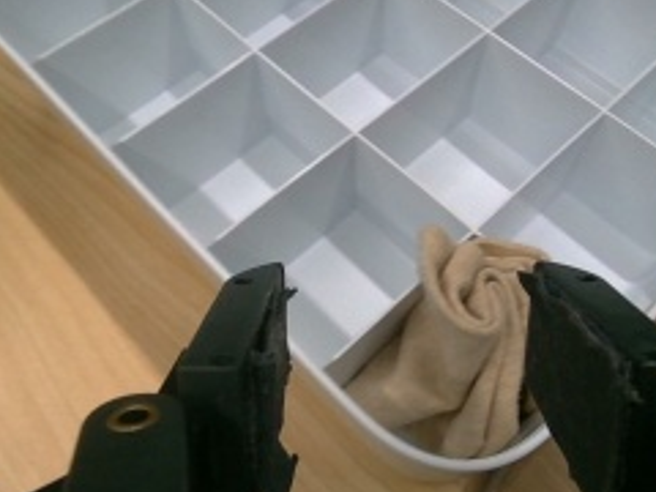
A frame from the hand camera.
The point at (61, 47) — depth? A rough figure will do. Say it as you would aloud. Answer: Twenty-six centimetres
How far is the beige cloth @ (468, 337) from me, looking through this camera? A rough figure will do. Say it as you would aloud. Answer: Seventeen centimetres
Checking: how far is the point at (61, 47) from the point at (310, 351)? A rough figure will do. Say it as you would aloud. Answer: Seventeen centimetres
